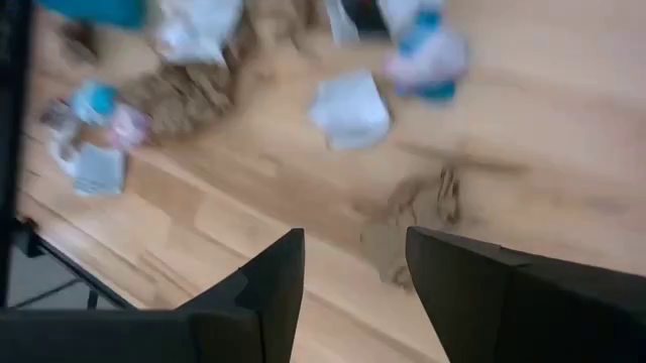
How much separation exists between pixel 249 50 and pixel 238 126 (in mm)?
72

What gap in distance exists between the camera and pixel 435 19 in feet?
0.70

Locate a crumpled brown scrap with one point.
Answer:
[405,227]

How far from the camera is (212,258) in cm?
34.8

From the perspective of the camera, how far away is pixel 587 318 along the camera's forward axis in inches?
1.65

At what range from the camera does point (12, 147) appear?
47.4 cm

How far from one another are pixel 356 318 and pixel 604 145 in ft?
0.73

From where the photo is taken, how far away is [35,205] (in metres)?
0.48

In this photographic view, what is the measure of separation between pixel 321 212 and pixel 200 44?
18.2cm

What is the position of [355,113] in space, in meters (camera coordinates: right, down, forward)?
(0.024, -0.053, 0.247)

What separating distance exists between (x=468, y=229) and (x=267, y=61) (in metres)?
0.23

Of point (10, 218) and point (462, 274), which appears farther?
point (10, 218)

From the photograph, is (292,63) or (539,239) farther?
(292,63)

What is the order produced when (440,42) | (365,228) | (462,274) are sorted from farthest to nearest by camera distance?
(365,228), (440,42), (462,274)

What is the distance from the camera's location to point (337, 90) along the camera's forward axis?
24.6 centimetres

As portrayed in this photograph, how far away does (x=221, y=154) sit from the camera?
33.1 centimetres

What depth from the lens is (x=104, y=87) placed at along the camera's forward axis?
1.195ft

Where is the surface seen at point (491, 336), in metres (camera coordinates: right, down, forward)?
(0.032, 0.030, 0.063)
